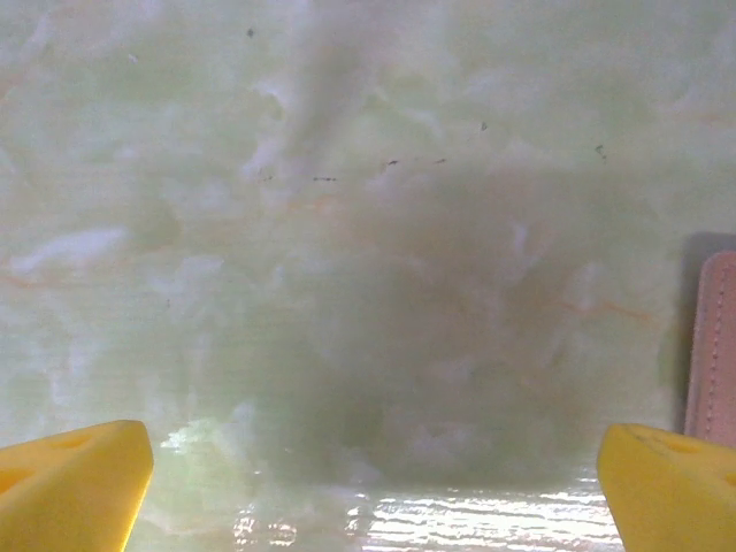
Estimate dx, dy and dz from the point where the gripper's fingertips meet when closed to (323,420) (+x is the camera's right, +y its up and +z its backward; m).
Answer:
(-0.012, -0.006, -0.017)

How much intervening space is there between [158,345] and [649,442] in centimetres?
10.9

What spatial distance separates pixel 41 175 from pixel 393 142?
8.8 centimetres

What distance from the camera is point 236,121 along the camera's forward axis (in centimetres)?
11.1

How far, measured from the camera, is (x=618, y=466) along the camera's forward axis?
8.8cm

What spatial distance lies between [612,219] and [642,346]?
1.27 inches

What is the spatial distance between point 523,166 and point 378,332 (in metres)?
0.054

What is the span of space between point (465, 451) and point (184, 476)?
7.1cm

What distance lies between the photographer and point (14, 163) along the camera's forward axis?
0.368 ft

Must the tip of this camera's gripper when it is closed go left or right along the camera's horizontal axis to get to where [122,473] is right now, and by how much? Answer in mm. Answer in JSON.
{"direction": "left", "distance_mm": 48}

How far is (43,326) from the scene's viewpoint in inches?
4.46

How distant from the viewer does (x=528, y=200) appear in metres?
0.110

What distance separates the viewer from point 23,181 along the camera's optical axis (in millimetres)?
112

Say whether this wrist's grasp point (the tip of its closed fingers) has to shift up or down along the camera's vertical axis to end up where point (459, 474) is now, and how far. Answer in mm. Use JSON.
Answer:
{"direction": "down", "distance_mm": 20}

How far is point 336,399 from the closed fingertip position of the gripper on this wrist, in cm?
1.9

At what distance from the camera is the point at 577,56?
0.356ft

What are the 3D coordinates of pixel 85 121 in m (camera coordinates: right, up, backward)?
(-0.070, 0.038, -0.112)

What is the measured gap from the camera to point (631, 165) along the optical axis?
0.109 meters

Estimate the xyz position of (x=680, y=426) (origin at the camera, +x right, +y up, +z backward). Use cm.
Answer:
(7.7, -3.7, -11.0)

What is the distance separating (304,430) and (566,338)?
69 millimetres

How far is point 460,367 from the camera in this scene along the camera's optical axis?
111 millimetres

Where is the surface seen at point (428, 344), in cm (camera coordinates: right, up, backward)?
(1.5, -1.7, -11.1)
